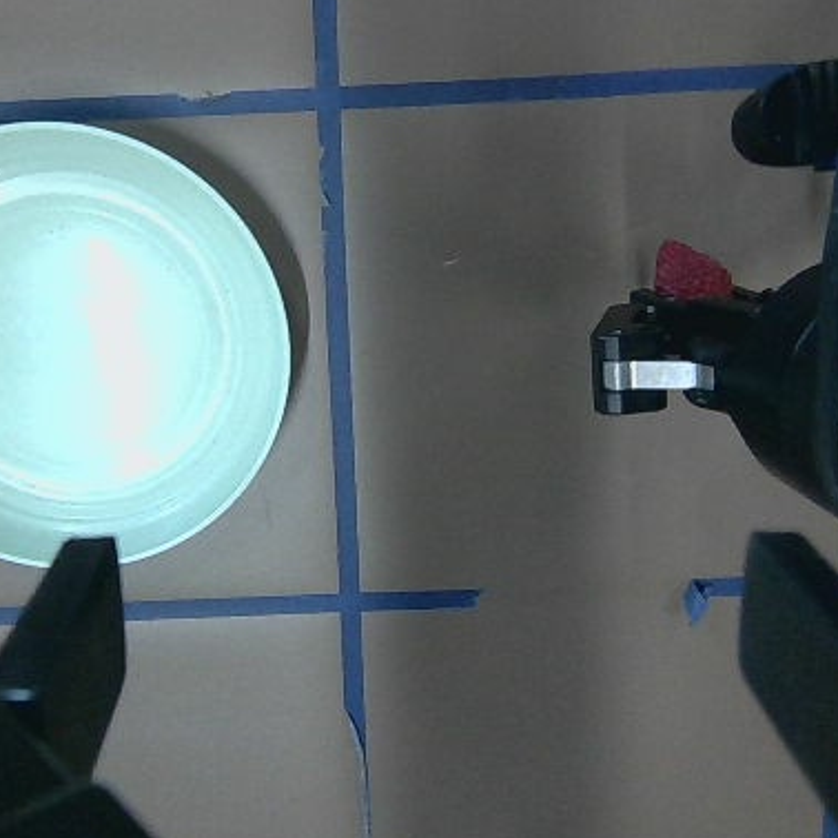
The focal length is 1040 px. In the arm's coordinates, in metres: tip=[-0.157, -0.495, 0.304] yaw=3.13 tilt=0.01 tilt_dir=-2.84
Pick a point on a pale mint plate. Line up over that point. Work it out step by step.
Pale mint plate: pixel (58, 320)
Where the gripper would land: (389, 263)
Gap right in the picture ≈ -0.145 m
Gap up in the picture ≈ -0.021 m
Picture right, in the arm's axes = (cos(yaw), sin(yaw)) = (cos(3.13), sin(3.13)) = (-1.000, 0.012)
Picture up, in the arm's axes = (-sin(yaw), cos(yaw)) = (-0.012, -1.000)
Move = gap right * picture right + gap up * picture up = -0.145 * (-1.000, 0.012) + (-0.021) * (-0.012, -1.000) = (0.145, 0.019) m
New position = tip + move = (-0.157, -0.495) + (0.145, 0.019) = (-0.012, -0.476) m
Distance to move = sqrt(0.145^2 + 0.019^2) = 0.146 m
Already lined up (within 0.02 m)? 0.146 >= 0.02, so no
